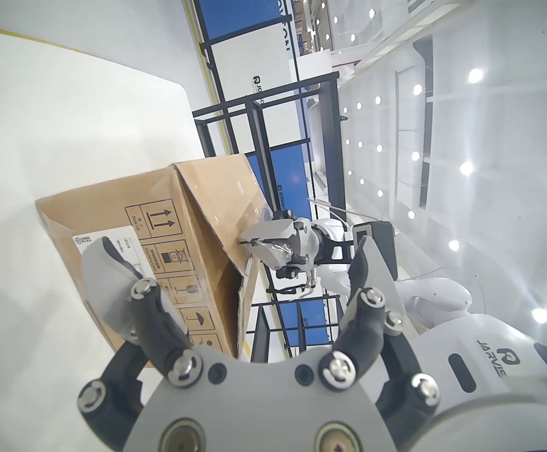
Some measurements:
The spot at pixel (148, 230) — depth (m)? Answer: Somewhere near 0.176 m.
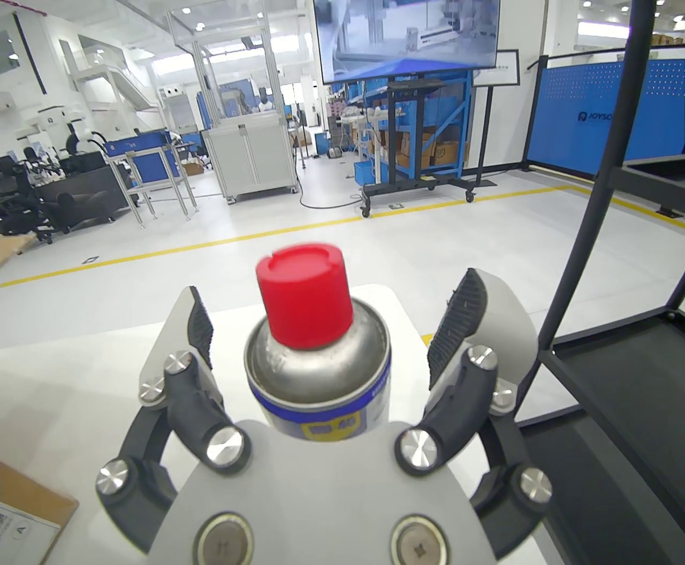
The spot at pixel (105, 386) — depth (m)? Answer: Somewhere near 0.278 m.
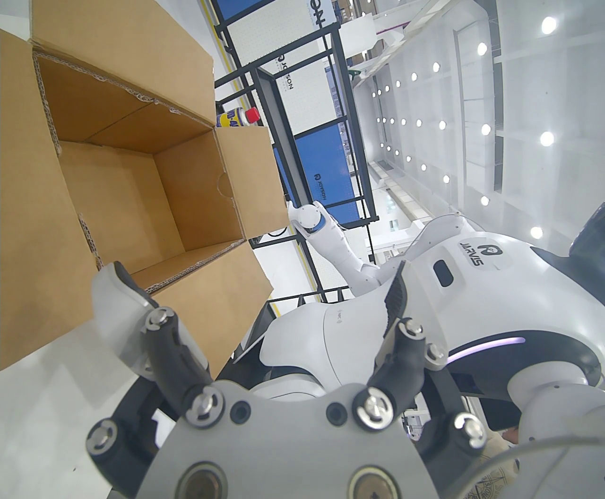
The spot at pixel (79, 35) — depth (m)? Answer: Somewhere near 0.179 m.
